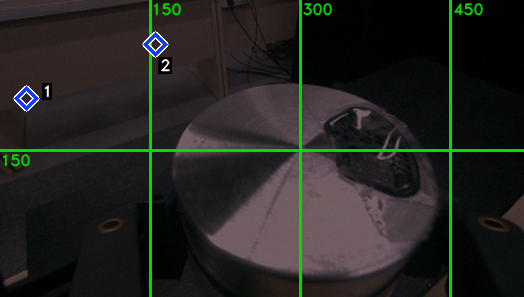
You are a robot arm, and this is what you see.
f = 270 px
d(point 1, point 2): 653mm
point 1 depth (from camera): 1269mm
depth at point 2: 1429mm
